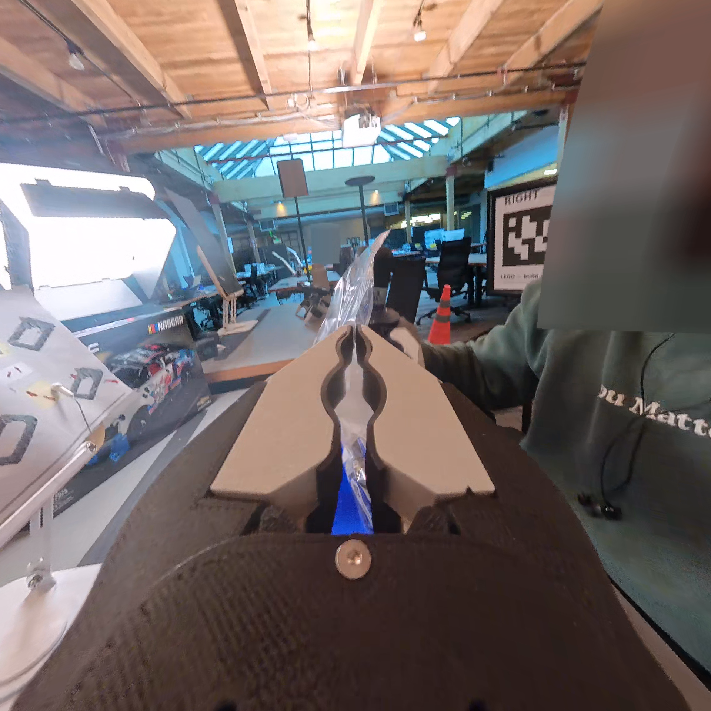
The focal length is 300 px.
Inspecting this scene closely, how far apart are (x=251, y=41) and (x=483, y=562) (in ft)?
15.02

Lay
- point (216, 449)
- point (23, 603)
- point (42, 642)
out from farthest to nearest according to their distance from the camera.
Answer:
point (23, 603) > point (42, 642) > point (216, 449)

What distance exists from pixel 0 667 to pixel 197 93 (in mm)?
6058

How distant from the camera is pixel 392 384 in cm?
9.5

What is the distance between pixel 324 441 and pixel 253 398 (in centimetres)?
2.8

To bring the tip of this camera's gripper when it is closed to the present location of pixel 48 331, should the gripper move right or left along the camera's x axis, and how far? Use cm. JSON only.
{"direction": "left", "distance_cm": 41.4}

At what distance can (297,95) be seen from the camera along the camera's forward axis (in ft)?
14.72

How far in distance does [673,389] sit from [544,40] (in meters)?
5.95

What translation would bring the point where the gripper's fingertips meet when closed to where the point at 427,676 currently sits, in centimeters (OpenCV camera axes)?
(0.9, 5.6, -11.4)

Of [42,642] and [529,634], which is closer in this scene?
[529,634]

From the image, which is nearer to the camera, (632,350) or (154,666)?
(154,666)

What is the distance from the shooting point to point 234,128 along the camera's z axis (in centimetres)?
459.7

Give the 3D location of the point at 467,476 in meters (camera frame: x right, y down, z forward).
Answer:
(0.025, 0.028, 0.068)

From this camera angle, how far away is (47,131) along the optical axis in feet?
13.49

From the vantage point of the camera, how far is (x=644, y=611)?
0.843 feet

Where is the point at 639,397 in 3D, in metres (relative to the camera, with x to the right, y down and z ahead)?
(0.272, 0.040, 0.286)

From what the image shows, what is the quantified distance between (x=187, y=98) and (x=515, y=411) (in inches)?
233.61

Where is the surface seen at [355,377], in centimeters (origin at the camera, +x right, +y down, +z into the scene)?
(0.0, 1.2, 15.5)

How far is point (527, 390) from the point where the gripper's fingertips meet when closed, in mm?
443

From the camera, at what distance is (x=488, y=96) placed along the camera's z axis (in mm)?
4786

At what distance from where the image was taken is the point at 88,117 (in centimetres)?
409.5

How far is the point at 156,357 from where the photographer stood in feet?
2.15

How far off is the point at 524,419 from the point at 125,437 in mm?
1021

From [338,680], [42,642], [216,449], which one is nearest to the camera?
[338,680]

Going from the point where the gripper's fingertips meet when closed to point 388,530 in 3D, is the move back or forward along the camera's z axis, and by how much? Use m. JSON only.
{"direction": "forward", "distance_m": 0.118}

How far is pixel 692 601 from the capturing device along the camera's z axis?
0.740 feet
